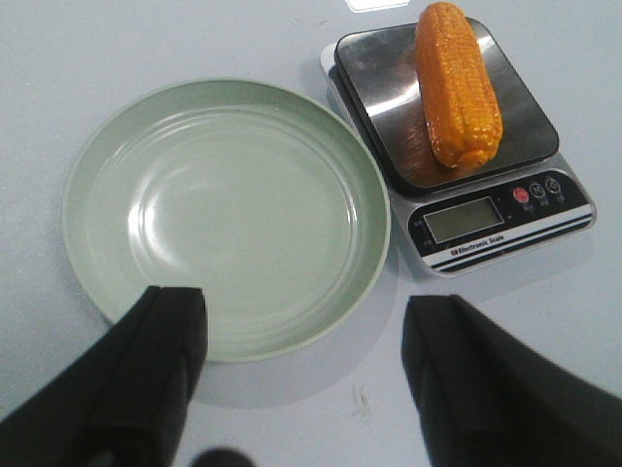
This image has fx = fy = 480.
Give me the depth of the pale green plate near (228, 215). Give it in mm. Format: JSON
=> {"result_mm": 316}
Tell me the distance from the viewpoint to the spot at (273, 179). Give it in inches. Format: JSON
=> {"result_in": 13.2}
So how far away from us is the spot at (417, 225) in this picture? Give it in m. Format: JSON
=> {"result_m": 0.315}
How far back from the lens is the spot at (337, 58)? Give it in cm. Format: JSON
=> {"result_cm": 35.5}
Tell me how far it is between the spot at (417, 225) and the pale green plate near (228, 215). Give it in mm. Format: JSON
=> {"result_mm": 125}
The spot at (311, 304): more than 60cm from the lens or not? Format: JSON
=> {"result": false}
